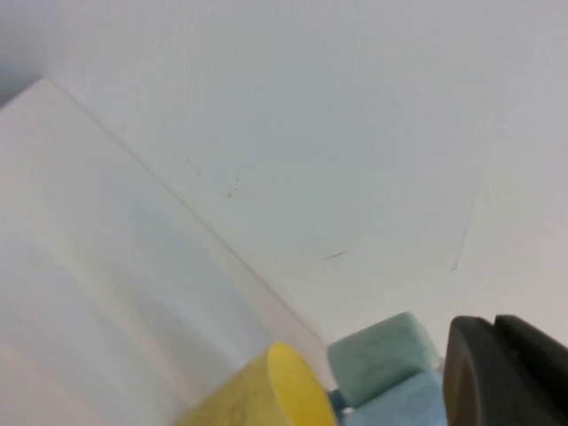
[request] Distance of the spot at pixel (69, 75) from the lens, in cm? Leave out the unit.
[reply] 54.6
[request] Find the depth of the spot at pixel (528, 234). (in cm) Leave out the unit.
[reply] 67.4
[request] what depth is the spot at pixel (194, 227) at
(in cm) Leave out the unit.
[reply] 61.8
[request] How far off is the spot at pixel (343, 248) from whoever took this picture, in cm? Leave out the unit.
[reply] 66.8
